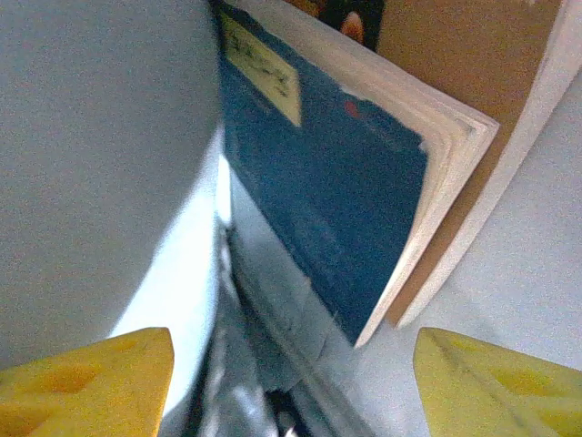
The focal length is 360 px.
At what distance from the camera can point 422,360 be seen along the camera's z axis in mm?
89

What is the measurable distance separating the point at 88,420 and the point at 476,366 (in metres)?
0.071

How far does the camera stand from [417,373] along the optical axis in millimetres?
93

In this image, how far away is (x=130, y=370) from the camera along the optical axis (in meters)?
0.071

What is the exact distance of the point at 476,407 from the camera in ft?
0.213

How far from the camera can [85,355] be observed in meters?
0.074

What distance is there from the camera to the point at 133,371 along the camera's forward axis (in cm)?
7.2

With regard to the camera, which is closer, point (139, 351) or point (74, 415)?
point (74, 415)

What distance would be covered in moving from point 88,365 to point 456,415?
0.075m

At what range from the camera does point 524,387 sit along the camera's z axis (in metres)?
0.072

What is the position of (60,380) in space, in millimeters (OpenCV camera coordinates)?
(-46, 33, 71)

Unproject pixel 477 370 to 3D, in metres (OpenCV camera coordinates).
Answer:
(0.036, 0.029, 0.068)

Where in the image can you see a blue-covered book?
(326,182)

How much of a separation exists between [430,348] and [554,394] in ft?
0.081

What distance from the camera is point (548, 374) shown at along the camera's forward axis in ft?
0.223
